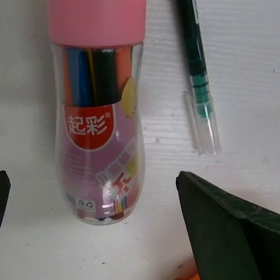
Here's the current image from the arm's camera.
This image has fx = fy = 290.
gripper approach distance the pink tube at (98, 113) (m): 0.008
